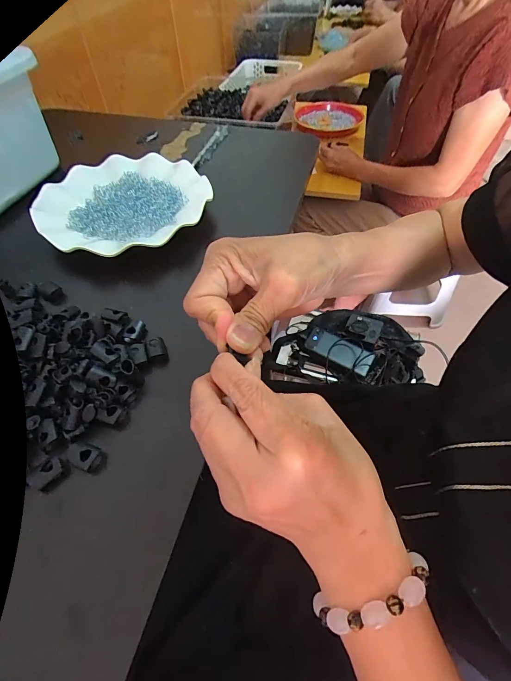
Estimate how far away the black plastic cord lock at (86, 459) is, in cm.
21.9
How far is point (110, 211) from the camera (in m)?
0.368
